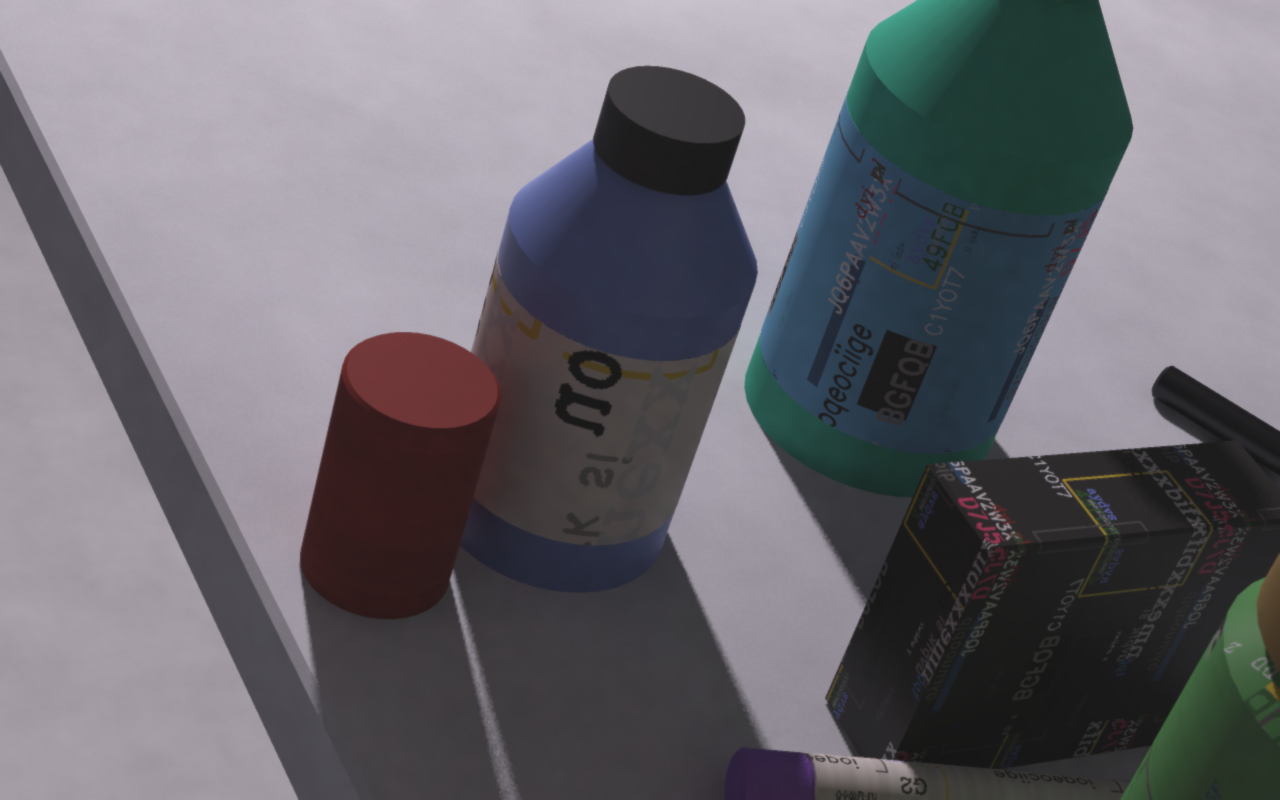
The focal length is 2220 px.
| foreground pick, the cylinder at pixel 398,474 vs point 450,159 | the cylinder at pixel 398,474 |
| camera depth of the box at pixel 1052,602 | 0.466 m |
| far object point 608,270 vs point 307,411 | point 307,411 |
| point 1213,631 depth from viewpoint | 0.499 m |
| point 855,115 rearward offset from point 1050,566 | 0.079 m |
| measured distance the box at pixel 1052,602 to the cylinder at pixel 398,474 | 0.140 m |
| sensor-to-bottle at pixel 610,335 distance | 0.468 m |
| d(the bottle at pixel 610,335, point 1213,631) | 0.153 m |
